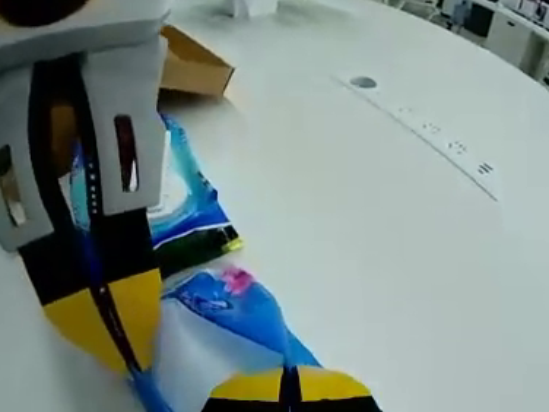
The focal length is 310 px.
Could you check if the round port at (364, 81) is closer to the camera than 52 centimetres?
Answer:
yes
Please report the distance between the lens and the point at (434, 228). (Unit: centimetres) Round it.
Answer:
24 centimetres
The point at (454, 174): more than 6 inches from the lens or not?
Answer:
yes
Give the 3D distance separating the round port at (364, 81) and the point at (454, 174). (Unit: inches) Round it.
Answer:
8 inches
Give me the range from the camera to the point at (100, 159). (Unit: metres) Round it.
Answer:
0.09 metres
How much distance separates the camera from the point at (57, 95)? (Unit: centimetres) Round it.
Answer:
9 centimetres
